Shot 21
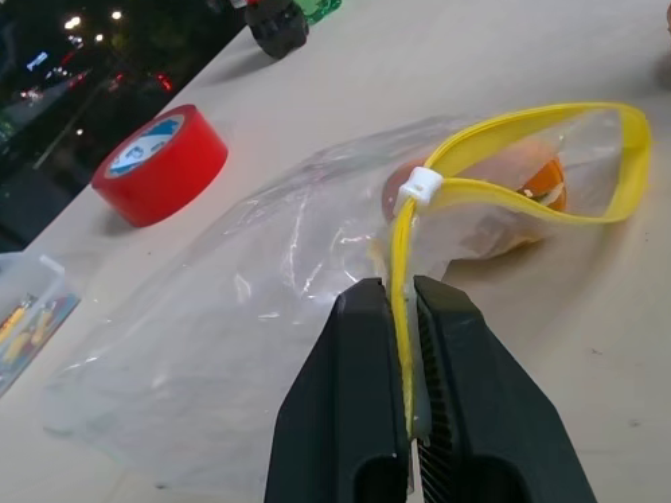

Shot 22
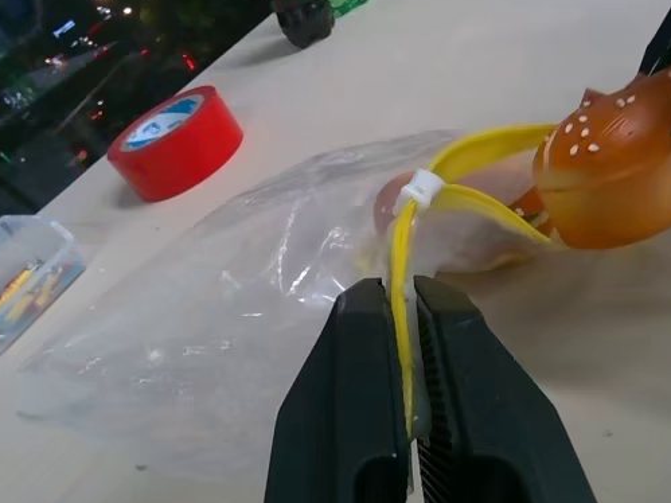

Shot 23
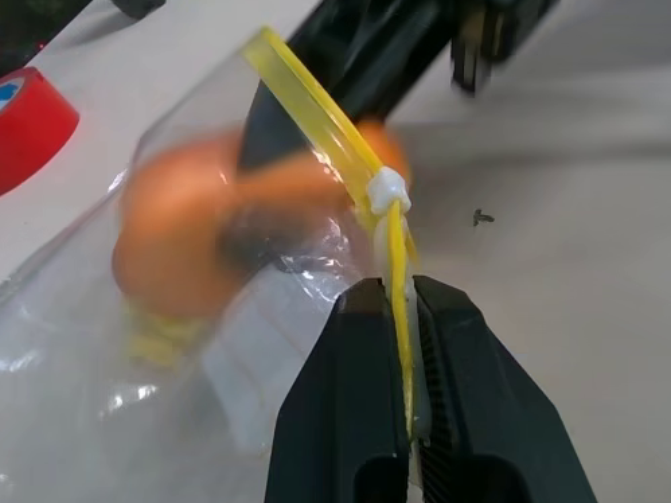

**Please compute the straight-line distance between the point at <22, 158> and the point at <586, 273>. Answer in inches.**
~15.1 inches.

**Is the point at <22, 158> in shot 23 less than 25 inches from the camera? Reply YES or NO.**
YES.

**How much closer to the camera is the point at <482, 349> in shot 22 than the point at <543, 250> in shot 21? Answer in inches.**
5.1 inches.

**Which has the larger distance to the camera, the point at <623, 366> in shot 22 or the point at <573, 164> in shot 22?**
The point at <623, 366> in shot 22.

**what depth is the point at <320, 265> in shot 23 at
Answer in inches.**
~5.9 inches.

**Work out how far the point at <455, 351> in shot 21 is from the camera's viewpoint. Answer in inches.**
~2.8 inches.

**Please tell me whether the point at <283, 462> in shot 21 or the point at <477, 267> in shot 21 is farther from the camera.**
The point at <477, 267> in shot 21.

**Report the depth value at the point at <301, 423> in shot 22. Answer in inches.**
~2.6 inches.

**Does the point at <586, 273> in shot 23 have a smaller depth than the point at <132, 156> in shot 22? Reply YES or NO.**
YES.

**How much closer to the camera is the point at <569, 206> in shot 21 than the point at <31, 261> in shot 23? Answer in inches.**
3.4 inches.

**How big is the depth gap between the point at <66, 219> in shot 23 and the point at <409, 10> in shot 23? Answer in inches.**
~7.4 inches.

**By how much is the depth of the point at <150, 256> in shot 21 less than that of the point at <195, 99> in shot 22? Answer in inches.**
2.4 inches.

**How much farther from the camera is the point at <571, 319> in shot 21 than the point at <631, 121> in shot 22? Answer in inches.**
1.8 inches.

